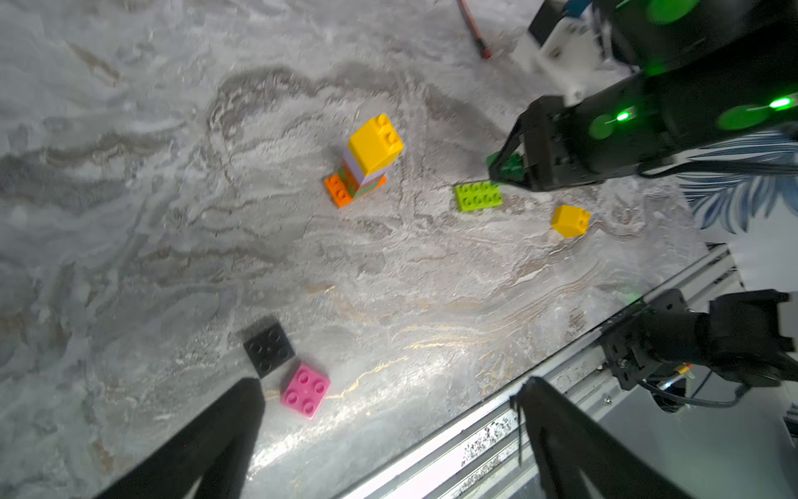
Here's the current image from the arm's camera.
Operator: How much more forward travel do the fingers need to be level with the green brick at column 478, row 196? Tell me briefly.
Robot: 27.6 centimetres or so.
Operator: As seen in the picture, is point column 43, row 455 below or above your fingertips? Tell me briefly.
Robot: Point column 43, row 455 appears below the fingertips in the picture.
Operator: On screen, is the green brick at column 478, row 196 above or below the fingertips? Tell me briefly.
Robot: The green brick at column 478, row 196 appears above the fingertips in the 2D image.
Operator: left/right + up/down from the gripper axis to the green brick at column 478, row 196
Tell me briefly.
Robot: Move the gripper 10.9 centimetres right and 2.9 centimetres down.
